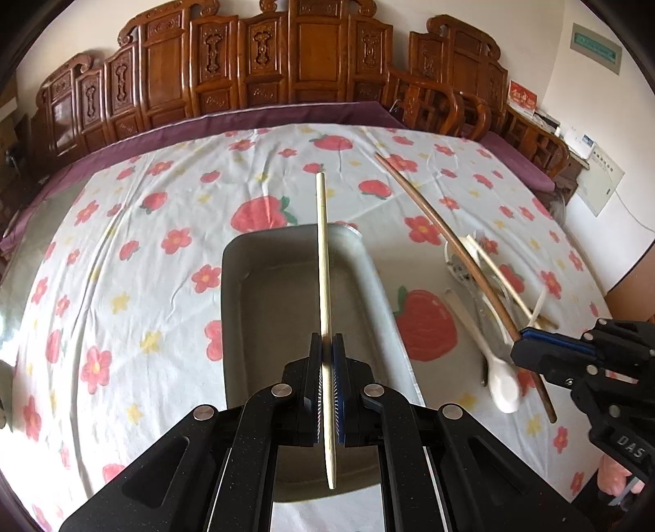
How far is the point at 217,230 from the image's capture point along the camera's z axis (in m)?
0.28

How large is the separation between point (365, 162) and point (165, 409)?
1.455 feet

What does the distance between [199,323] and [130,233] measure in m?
0.20

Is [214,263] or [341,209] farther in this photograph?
[341,209]

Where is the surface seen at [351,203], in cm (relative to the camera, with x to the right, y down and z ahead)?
(3.2, -10.2, 32.9)

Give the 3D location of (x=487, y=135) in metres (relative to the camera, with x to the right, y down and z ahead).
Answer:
(0.830, -0.742, 0.951)

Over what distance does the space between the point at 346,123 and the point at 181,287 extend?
78.9 centimetres

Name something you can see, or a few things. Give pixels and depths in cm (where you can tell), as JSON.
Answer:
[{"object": "pale chopstick", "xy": [323, 262]}, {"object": "metal tray", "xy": [242, 327], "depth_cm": 21.3}, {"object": "counter", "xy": [122, 254], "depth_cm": 25.3}]

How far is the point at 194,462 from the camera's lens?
0.147 ft

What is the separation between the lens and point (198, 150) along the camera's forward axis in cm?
40.6

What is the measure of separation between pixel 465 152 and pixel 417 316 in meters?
0.52

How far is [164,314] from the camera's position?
0.21m

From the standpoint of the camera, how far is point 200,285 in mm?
238

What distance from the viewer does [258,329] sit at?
0.21 metres

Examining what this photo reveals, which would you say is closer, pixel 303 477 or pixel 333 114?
pixel 303 477

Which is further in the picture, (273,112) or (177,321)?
(273,112)

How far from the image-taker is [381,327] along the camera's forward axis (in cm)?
19.5

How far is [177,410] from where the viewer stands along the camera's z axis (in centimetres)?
16.5
